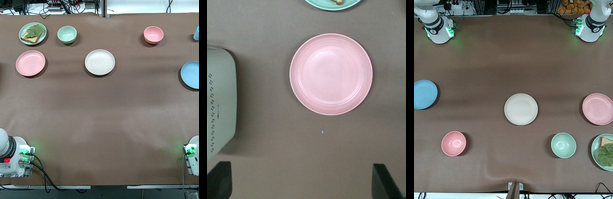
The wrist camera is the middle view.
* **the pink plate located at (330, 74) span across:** 8.0 in
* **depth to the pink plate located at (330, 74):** 23.4 in
